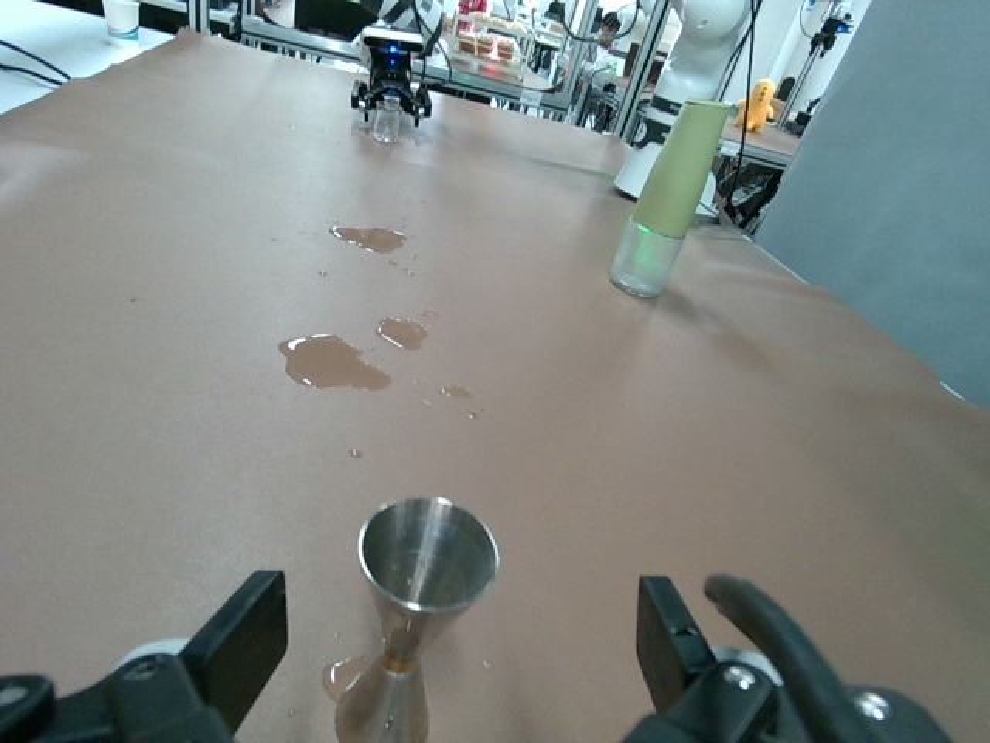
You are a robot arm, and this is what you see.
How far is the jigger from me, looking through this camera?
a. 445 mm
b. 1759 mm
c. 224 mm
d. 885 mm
c. 224 mm
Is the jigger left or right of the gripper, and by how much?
left 17 mm
